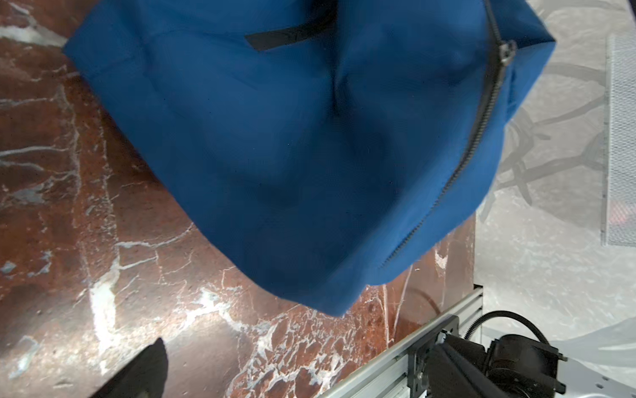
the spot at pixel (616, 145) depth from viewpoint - 20.8 inches
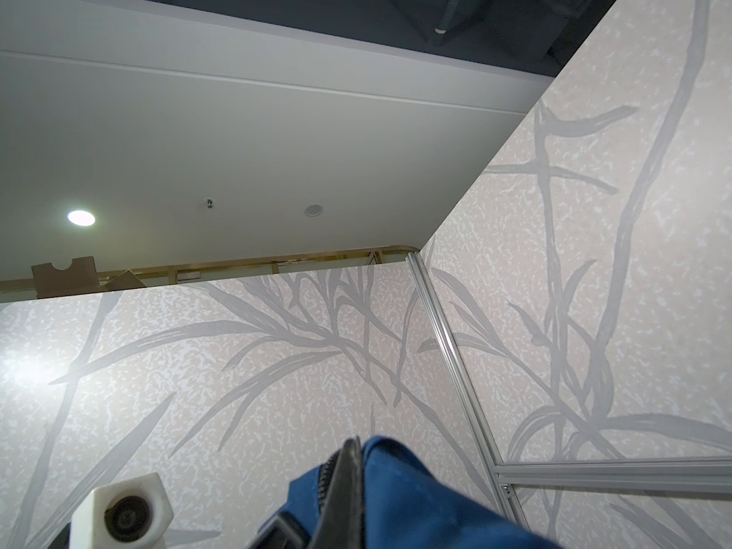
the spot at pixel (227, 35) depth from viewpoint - 50.1 inches
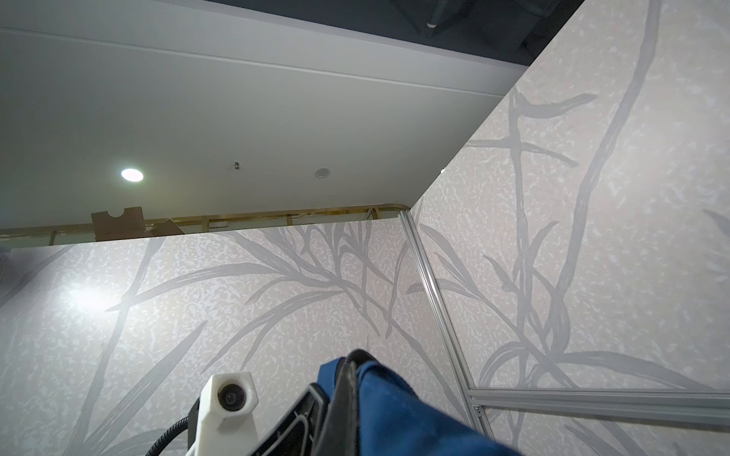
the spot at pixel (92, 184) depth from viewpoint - 71.0 inches
